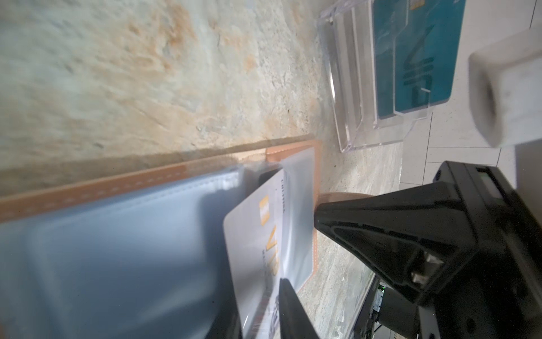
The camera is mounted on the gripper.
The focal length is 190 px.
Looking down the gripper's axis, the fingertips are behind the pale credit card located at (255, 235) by 0.5 cm.
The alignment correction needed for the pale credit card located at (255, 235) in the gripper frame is 0.4 cm left and 2.6 cm up.
